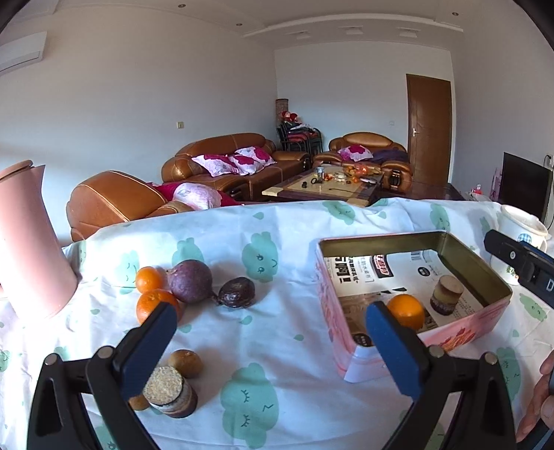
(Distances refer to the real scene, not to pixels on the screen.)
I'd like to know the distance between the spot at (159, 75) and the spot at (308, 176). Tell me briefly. About 2.13 m, straight-line.
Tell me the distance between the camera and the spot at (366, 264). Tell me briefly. Close to 0.26 m.
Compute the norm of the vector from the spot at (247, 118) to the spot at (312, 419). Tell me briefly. 3.99 m
